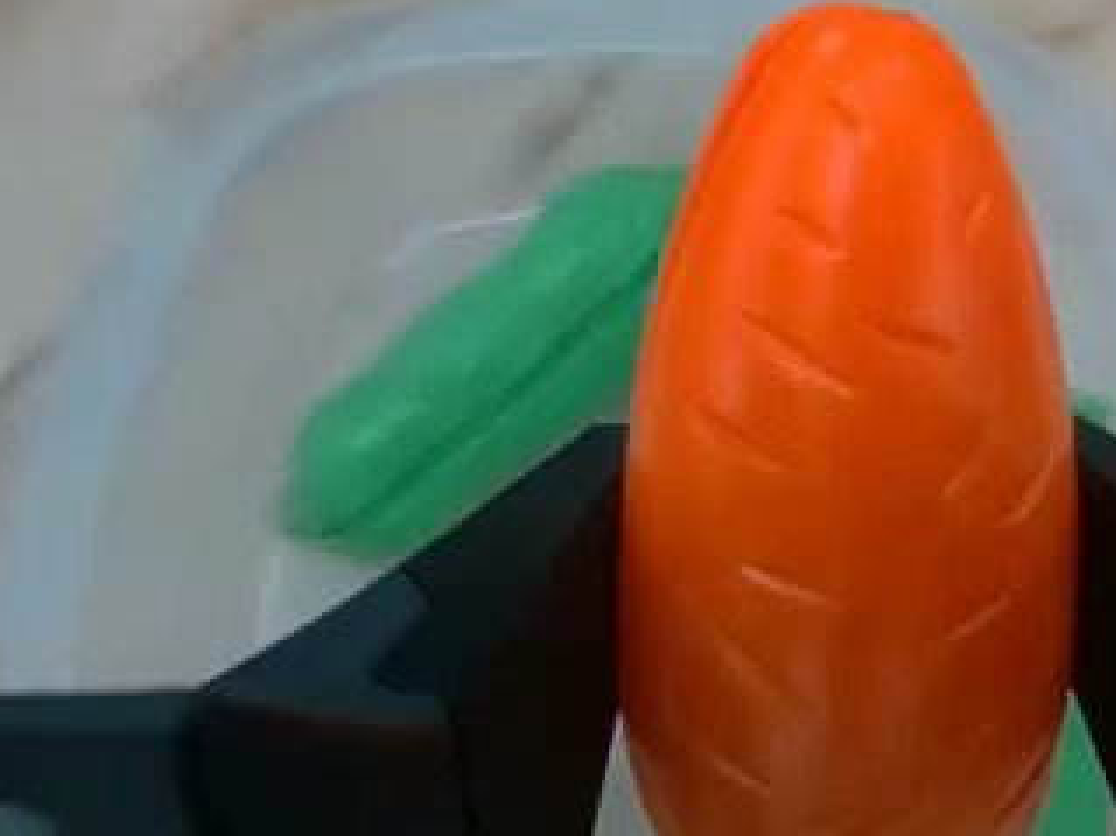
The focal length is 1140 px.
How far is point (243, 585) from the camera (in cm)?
19.8
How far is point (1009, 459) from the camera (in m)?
0.08
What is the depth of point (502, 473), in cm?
17.6
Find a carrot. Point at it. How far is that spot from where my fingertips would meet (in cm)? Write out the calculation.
Where the fingertips would meet: at (829, 472), depth ≈ 11.0 cm
Carrot: at (848, 526), depth ≈ 8.1 cm
Ahead = object depth - fingertip depth = 8.1 - 11.0 = -2.9 cm
Right of the fingertips ≈ -0.1 cm
Down from the fingertips ≈ -0.1 cm
Total distance = √(ahead² + right² + down²) = √((-2.9)² + (-0.1)² + (-0.1)²) = 2.9 cm
